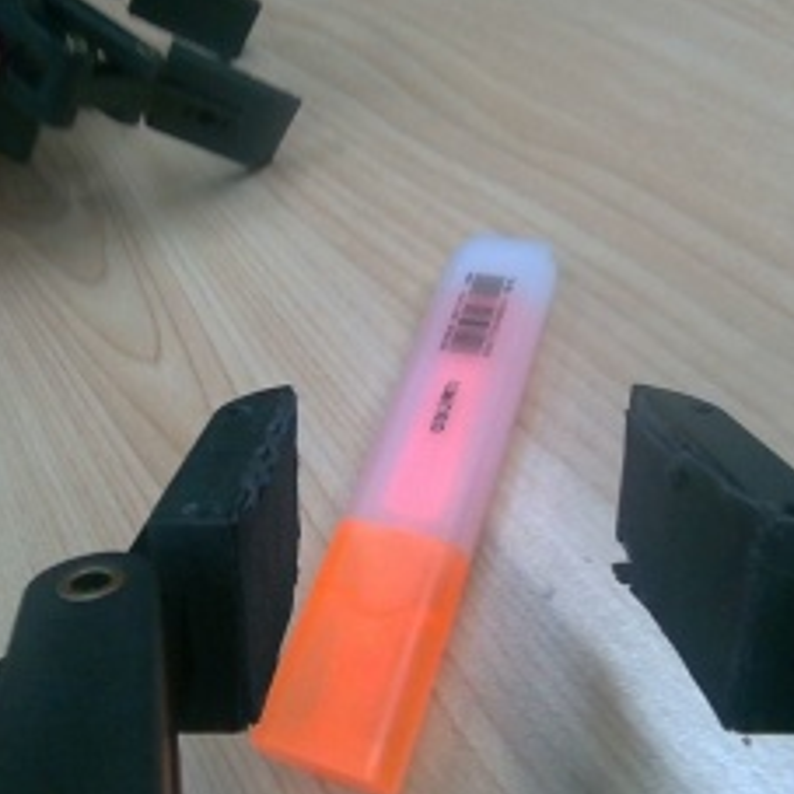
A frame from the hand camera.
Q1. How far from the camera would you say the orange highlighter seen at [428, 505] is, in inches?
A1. I'd say 5.5 inches.

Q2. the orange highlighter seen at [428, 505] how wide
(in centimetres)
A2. It's about 2.3 centimetres across.

